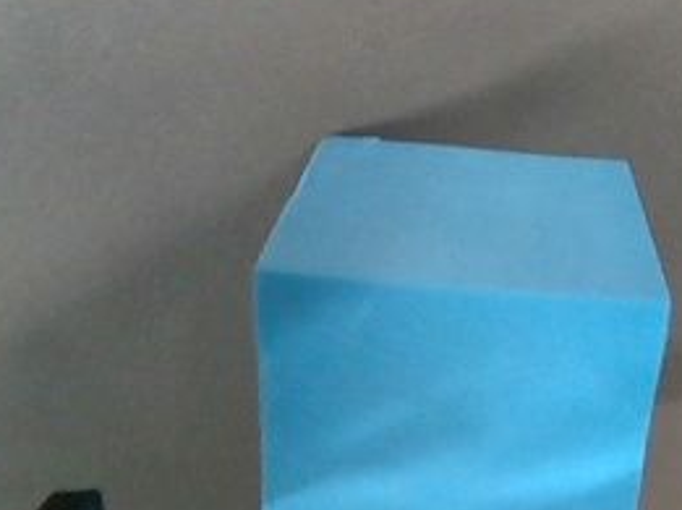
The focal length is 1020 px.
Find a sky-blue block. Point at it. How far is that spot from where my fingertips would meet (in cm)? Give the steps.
Where the fingertips would meet: at (407, 505), depth ≈ 16.4 cm
Sky-blue block: at (463, 304), depth ≈ 13.9 cm
Forward = object depth - fingertip depth = 13.9 - 16.4 = -2.5 cm
Right of the fingertips ≈ 0.9 cm
Down from the fingertips ≈ -3.7 cm
Straight-line distance = √(forward² + right² + down²) = √((-2.5)² + 0.9² + (-3.7)²) = 4.6 cm
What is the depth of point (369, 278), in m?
0.139
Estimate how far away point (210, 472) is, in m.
0.231
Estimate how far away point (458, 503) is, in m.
0.147
